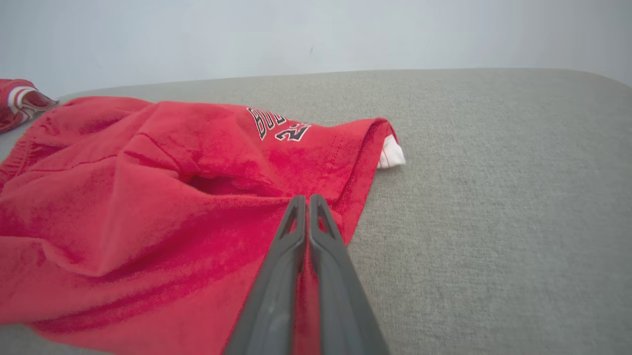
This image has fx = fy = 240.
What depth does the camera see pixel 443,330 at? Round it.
About 0.11 metres.
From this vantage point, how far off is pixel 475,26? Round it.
Roughly 0.43 metres from the viewpoint.
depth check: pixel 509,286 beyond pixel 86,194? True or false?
false
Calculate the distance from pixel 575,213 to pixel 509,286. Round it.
Approximately 0.07 metres.
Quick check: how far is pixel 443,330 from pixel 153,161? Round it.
I get 0.17 metres.
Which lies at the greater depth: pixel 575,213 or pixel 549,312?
Pixel 575,213 sits farther back.
